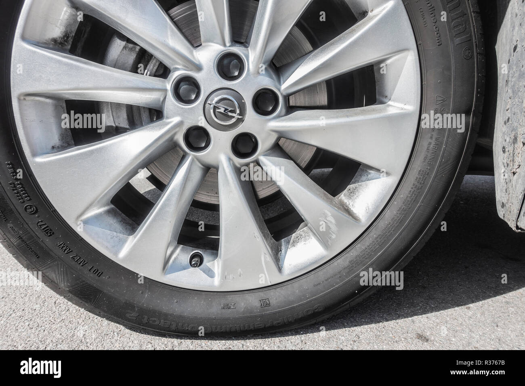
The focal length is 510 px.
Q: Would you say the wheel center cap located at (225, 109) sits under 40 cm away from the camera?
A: no
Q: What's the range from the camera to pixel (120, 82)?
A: approximately 70.4 cm
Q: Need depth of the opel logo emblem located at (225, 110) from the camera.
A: approximately 69.1 cm
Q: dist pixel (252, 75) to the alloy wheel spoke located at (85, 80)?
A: approximately 23.0 cm
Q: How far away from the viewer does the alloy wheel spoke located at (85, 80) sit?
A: approximately 70.1 cm
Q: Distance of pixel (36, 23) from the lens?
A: approximately 68.8 cm
